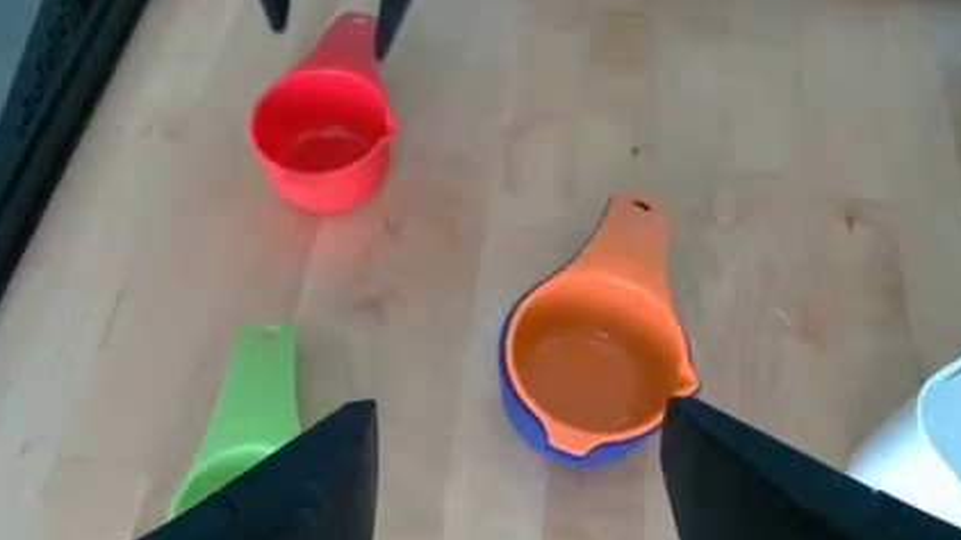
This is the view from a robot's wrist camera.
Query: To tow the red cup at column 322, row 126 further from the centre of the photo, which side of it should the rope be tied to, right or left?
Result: left
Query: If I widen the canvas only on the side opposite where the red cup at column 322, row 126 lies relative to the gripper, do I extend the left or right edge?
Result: right
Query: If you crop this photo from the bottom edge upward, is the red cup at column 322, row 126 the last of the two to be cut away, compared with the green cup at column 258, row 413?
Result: yes
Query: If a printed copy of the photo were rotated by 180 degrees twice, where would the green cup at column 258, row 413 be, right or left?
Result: left
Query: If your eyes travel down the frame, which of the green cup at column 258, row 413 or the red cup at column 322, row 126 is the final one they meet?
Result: the green cup
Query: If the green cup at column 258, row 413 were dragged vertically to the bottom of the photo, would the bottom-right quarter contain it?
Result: no
